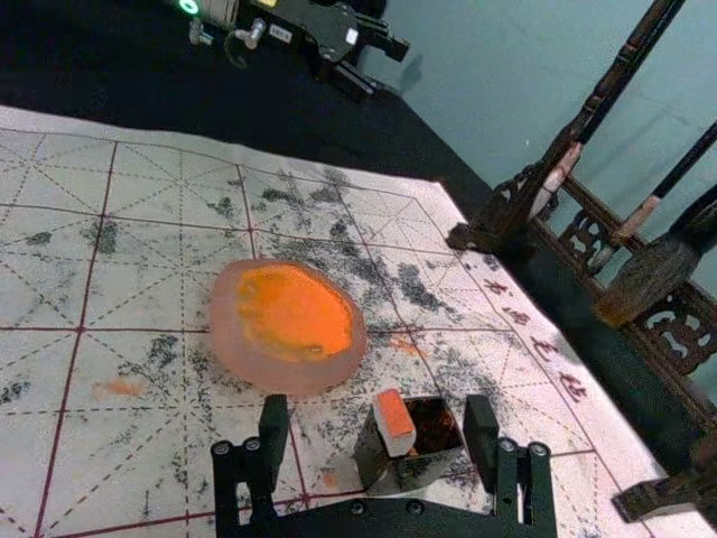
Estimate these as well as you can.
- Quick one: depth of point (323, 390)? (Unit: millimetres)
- 245 millimetres
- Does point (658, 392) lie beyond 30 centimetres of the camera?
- yes
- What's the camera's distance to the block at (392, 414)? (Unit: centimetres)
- 16.0 centimetres
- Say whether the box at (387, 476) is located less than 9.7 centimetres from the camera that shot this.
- no
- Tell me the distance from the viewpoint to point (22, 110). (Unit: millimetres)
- 352 millimetres
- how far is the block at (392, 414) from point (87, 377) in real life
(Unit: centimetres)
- 14.5 centimetres
